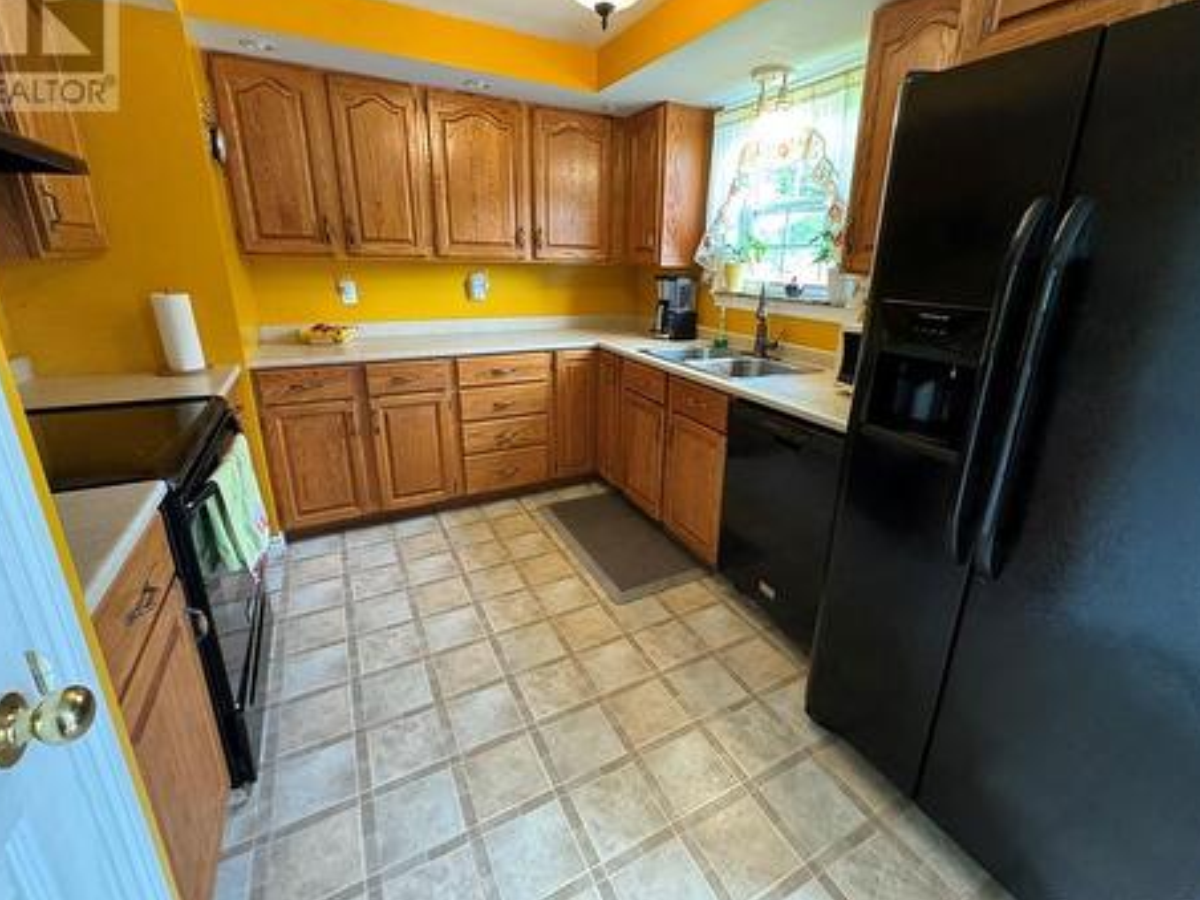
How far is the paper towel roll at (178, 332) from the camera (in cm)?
201.8
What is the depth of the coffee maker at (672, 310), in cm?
325.8
